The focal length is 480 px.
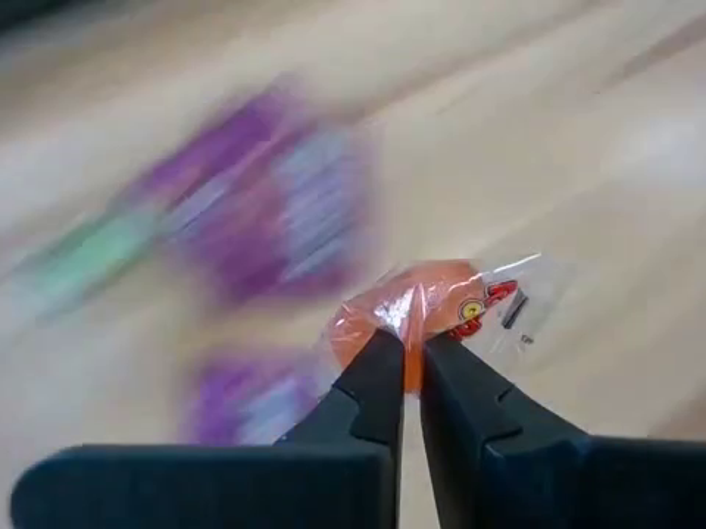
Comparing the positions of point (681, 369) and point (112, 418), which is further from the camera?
point (681, 369)

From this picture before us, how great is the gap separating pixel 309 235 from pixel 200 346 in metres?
0.070

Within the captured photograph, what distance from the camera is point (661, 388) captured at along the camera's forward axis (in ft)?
0.866

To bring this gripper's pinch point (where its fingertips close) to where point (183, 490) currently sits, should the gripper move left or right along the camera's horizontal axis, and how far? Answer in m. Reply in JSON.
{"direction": "left", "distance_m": 0.026}

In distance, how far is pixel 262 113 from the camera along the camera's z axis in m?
0.229

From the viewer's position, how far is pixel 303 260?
226mm

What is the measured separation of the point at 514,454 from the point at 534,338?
0.213 metres

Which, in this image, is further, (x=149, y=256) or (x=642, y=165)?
(x=642, y=165)

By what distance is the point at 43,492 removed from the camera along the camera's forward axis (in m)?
0.036

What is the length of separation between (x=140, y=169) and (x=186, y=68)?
0.173 ft

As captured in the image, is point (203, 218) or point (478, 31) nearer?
point (203, 218)

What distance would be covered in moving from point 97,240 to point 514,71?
22.7 centimetres

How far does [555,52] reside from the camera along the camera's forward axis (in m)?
0.267

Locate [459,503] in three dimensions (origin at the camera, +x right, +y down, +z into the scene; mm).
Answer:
(16, 35, 69)

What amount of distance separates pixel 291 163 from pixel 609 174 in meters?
0.180

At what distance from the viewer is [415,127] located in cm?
24.5

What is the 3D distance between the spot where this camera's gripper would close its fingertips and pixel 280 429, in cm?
13.3

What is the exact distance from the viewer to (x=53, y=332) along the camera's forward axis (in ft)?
0.672

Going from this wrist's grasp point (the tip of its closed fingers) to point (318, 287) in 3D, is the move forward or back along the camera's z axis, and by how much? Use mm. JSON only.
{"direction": "forward", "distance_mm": 119}

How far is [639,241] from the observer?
10.56 inches

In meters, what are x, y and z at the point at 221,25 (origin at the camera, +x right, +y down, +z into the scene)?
(-0.063, -0.114, 0.229)

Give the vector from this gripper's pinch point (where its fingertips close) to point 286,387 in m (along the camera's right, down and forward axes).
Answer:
(-0.045, 0.037, 0.113)

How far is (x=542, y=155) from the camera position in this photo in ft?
0.851

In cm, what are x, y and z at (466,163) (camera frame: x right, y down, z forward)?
(6.0, -5.3, 25.0)
